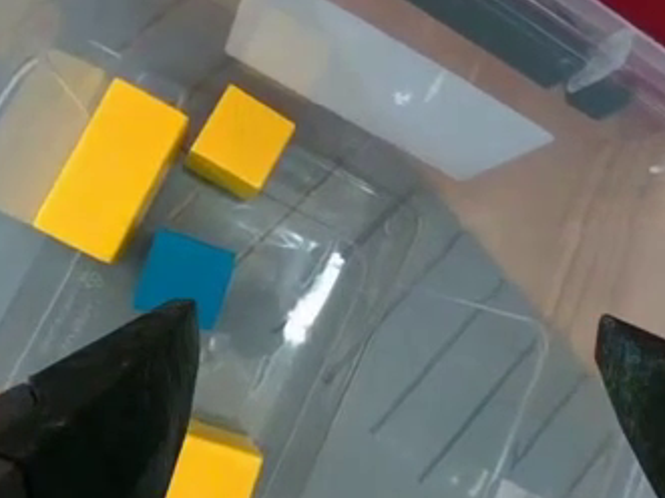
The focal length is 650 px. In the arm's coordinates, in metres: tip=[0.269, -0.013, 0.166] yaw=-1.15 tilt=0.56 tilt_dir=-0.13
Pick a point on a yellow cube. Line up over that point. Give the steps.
Yellow cube: pixel (238, 143)
Going straight down, the gripper lands at: (230, 306)
Gap right in the picture: about -0.003 m
Gap up in the picture: about 0.062 m
Picture right, in the arm's axes = (cos(yaw), sin(yaw)) = (cos(-1.15), sin(-1.15)) = (0.408, -0.913)
Picture up, in the arm's axes = (-sin(yaw), cos(yaw)) = (0.913, 0.408)
Move = gap right * picture right + gap up * picture up = -0.003 * (0.408, -0.913) + 0.062 * (0.913, 0.408) = (0.055, 0.028) m
Goal = tip + move = (0.269, -0.013) + (0.055, 0.028) = (0.324, 0.015) m
Distance to move = sqrt(0.055^2 + 0.028^2) = 0.062 m
Lined up already (within 0.02 m)? 0.062 >= 0.02, so no
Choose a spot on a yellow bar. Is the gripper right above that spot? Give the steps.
Yellow bar: pixel (113, 167)
Going straight down, the gripper lands at: (230, 306)
Gap right in the picture: about -0.048 m
Gap up in the picture: about 0.050 m
Picture right, in the arm's axes = (cos(yaw), sin(yaw)) = (cos(-1.15), sin(-1.15)) = (0.408, -0.913)
Picture up, in the arm's axes = (-sin(yaw), cos(yaw)) = (0.913, 0.408)
Move = gap right * picture right + gap up * picture up = -0.048 * (0.408, -0.913) + 0.050 * (0.913, 0.408) = (0.026, 0.064) m
Goal = tip + move = (0.269, -0.013) + (0.026, 0.064) = (0.295, 0.051) m
Distance to move = sqrt(0.026^2 + 0.064^2) = 0.069 m
Lined up (within 0.02 m)? 0.069 >= 0.02, so no
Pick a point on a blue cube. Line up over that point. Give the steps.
Blue cube: pixel (179, 274)
Going straight down, the gripper lands at: (230, 306)
Gap right in the picture: about -0.023 m
Gap up in the picture: about 0.013 m
Picture right, in the arm's axes = (cos(yaw), sin(yaw)) = (cos(-1.15), sin(-1.15)) = (0.408, -0.913)
Picture up, in the arm's axes = (-sin(yaw), cos(yaw)) = (0.913, 0.408)
Move = gap right * picture right + gap up * picture up = -0.023 * (0.408, -0.913) + 0.013 * (0.913, 0.408) = (0.002, 0.026) m
Goal = tip + move = (0.269, -0.013) + (0.002, 0.026) = (0.271, 0.013) m
Distance to move = sqrt(0.002^2 + 0.026^2) = 0.026 m
Lined up already (within 0.02 m)? 0.026 >= 0.02, so no
